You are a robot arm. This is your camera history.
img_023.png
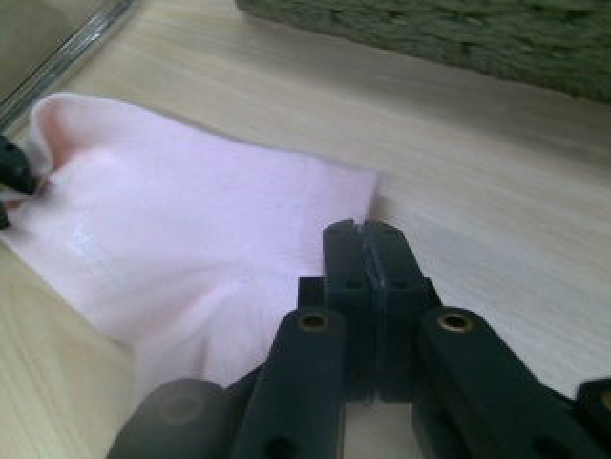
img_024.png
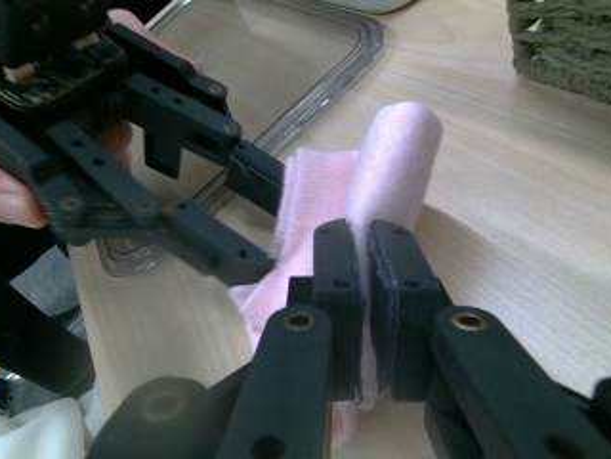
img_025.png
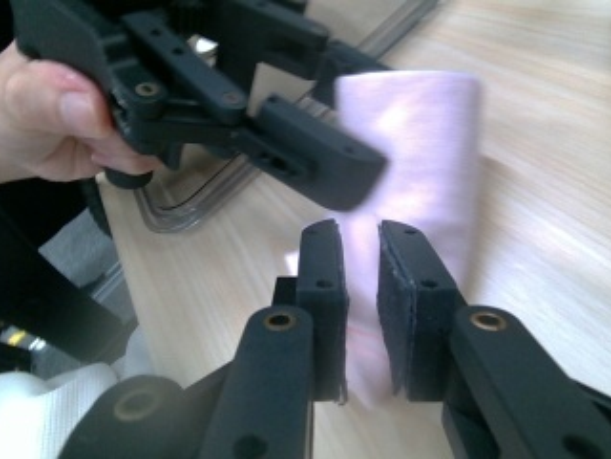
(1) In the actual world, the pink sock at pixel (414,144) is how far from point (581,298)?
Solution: ~6.2 cm
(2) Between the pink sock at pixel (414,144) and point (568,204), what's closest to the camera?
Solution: the pink sock at pixel (414,144)
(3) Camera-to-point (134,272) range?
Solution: ~21.4 cm
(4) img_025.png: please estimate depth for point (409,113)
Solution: ~10.3 cm
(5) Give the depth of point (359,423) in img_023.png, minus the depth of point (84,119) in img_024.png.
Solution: -5.9 cm
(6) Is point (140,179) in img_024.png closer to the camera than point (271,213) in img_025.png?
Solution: no
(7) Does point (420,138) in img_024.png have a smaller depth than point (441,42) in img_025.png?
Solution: yes
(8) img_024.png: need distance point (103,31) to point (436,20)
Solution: ~16.1 cm
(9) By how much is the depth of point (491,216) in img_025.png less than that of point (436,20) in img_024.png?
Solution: 8.2 cm
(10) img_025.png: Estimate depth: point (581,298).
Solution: ~10.9 cm
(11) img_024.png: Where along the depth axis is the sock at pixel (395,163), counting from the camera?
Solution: ~9.5 cm
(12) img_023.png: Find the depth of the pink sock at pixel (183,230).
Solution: ~14.4 cm
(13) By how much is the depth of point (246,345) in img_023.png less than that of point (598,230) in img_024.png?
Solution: 2.3 cm
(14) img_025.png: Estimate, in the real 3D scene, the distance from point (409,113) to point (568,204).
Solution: ~6.1 cm
